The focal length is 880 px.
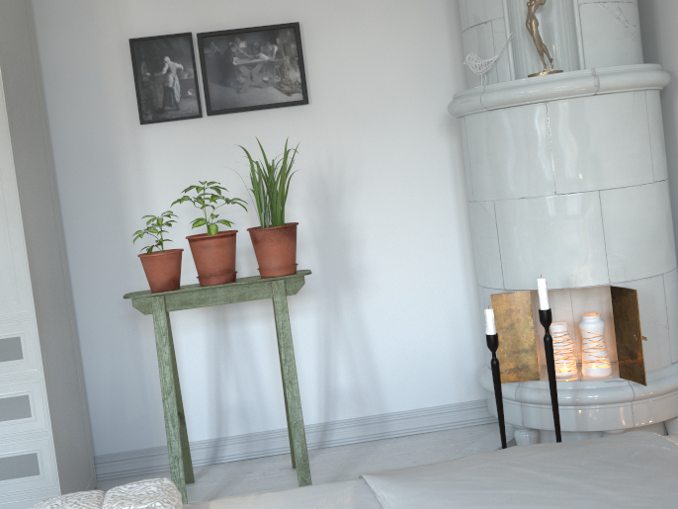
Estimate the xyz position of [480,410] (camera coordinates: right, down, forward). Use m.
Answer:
(0.59, 0.65, 3.72)

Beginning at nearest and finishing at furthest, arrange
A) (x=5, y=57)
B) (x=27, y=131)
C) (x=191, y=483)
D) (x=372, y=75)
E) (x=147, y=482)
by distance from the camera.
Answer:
(x=147, y=482) → (x=5, y=57) → (x=27, y=131) → (x=191, y=483) → (x=372, y=75)

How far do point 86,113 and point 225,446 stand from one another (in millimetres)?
1465

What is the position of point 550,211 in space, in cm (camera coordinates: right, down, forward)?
(70, -15, 296)

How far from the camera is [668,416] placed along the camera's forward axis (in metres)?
3.03

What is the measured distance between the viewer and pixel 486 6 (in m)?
3.05

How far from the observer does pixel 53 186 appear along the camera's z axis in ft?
10.9

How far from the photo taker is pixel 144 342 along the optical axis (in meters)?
3.55

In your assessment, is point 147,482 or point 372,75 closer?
point 147,482

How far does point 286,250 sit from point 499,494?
1.81 meters

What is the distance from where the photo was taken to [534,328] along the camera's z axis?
3.05 metres

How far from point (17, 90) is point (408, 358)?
187 centimetres

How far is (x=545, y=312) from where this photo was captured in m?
2.75

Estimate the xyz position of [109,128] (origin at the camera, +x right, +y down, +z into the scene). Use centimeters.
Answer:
(-92, -50, 347)

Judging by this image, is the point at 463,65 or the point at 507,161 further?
the point at 463,65

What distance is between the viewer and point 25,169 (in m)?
2.88

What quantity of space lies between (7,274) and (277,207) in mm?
926

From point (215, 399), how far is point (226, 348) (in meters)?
0.22

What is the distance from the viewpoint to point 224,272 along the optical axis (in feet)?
10.0

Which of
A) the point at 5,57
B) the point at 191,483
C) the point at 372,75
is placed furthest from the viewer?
the point at 372,75

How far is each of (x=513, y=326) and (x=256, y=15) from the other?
1596 millimetres

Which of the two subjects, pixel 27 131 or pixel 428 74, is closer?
pixel 27 131

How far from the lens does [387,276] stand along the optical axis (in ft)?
12.0
